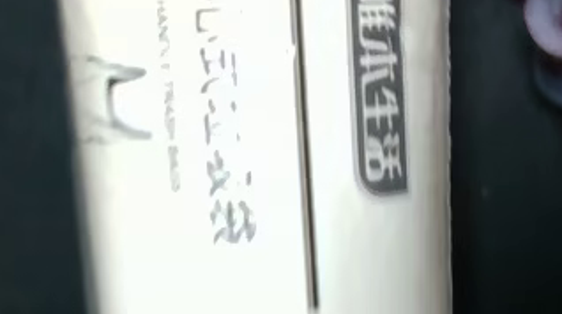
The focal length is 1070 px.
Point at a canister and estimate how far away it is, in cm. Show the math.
Pixel: (250, 119)
Endpoints: (73, 119), (447, 112)
Size in pixels = √((447 - 73)² + (119 - 112)²) = 374 px
Real size ≈ 6.0 cm
Distance = focal length · real size / size in pixels = 1070 · 6.0 / 374 = 17.2 cm
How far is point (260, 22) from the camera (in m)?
0.155
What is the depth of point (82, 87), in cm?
17.0
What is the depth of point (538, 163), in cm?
23.2
